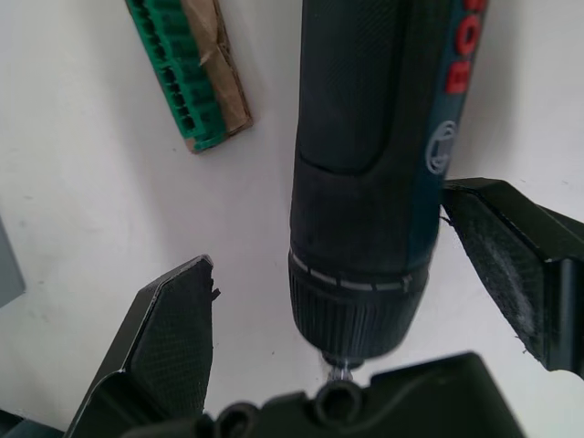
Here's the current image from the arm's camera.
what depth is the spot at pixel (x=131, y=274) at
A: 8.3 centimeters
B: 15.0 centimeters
B
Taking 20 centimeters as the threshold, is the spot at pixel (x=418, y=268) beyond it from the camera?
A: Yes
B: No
B
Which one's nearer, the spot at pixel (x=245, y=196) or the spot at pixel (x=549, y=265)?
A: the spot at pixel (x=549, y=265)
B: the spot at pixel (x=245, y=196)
A
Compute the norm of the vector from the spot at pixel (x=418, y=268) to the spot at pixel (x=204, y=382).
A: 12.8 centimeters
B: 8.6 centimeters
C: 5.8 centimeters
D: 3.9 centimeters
C
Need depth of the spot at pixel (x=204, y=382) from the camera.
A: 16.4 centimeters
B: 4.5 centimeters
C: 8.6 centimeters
C
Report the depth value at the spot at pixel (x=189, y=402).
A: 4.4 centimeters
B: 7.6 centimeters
B
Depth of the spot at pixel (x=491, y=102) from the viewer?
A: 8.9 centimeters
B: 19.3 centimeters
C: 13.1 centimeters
A
